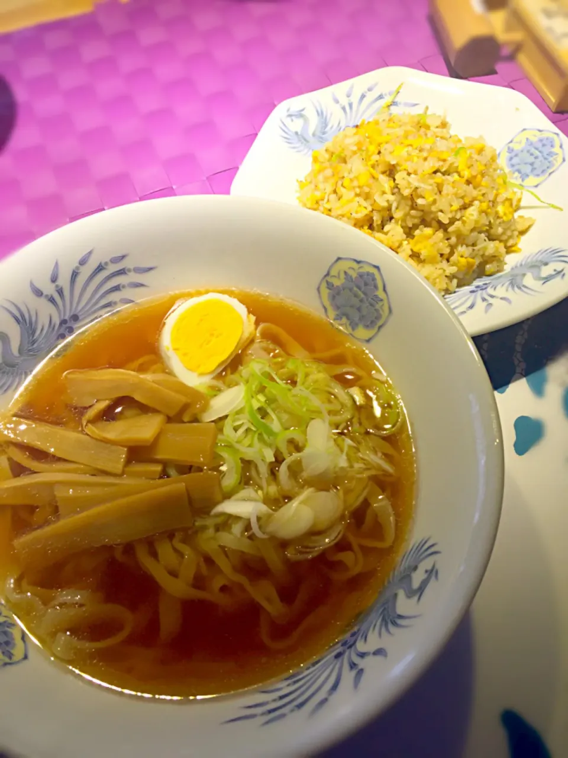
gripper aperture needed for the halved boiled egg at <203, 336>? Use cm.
That'd be about 4.6 cm.
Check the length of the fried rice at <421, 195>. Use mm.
It's about 118 mm long.
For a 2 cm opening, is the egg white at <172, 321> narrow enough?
no
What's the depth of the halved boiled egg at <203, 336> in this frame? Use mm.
Roughly 373 mm.
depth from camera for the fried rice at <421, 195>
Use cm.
Close to 41.1 cm.
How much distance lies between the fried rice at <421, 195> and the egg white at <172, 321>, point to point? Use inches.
roughly 5.8 in
